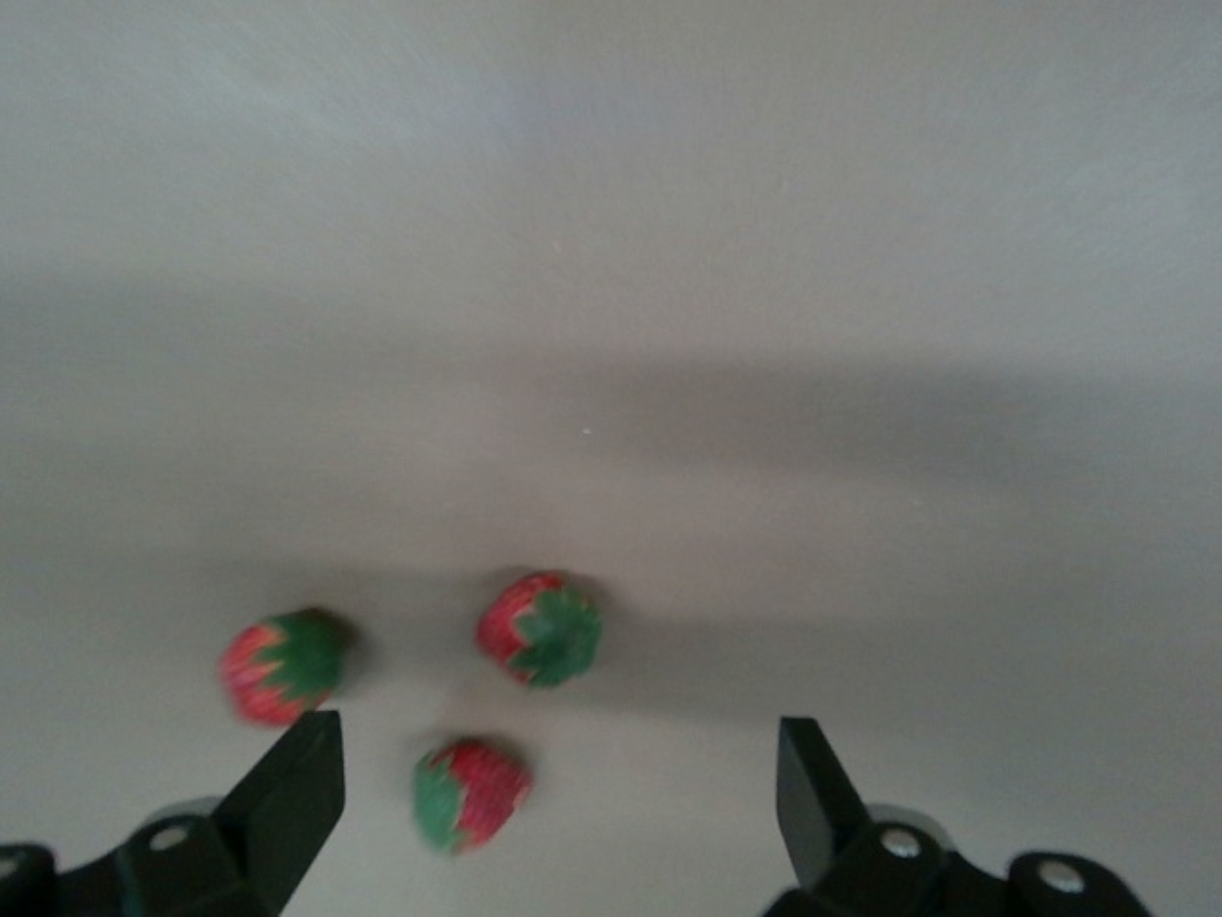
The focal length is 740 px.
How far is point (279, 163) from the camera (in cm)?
18.8
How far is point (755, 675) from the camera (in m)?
0.229
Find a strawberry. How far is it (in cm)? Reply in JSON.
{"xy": [541, 629], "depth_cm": 20.2}
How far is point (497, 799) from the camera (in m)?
0.223
